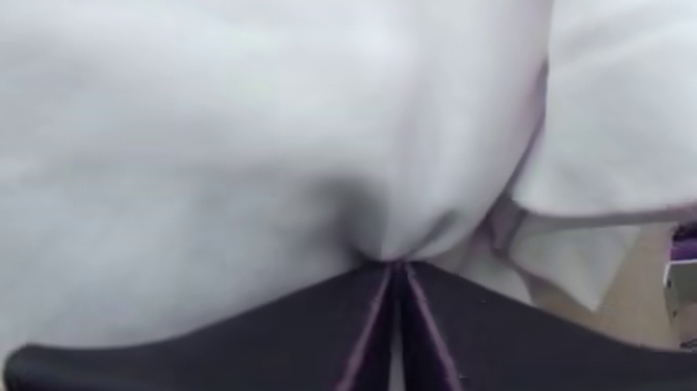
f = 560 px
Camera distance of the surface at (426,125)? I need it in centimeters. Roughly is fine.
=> Somewhere near 9 cm.
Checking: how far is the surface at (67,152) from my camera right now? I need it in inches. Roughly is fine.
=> It's roughly 3 in from the lens.
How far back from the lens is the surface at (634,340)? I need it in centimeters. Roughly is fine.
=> It's about 33 cm away.
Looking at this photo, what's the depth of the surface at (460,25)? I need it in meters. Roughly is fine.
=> 0.09 m or so.
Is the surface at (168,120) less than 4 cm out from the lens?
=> No
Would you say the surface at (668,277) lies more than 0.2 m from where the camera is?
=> Yes
